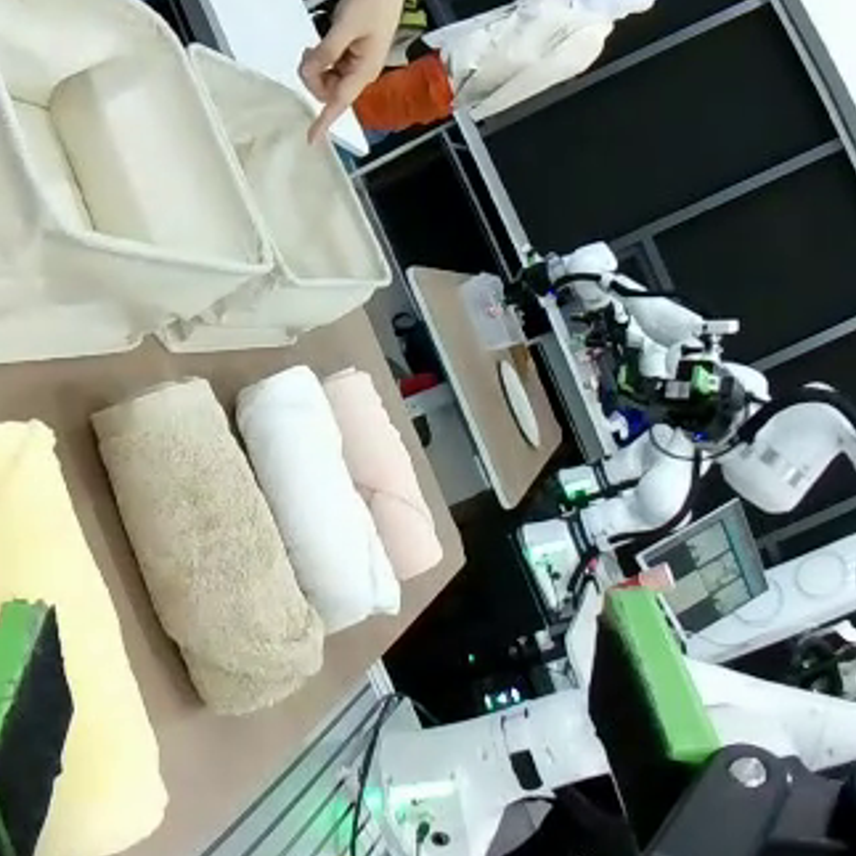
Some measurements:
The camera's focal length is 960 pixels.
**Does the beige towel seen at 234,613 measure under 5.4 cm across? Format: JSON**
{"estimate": false}

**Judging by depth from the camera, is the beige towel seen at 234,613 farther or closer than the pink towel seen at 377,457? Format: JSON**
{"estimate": "closer"}

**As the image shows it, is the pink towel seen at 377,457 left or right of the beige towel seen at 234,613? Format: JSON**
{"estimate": "right"}

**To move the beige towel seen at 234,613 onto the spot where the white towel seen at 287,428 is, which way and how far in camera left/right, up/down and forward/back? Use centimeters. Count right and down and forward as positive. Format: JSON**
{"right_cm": 2.5, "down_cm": -9.4, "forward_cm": 21.8}

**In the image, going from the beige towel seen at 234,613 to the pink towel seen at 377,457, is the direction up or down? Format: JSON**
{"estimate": "up"}

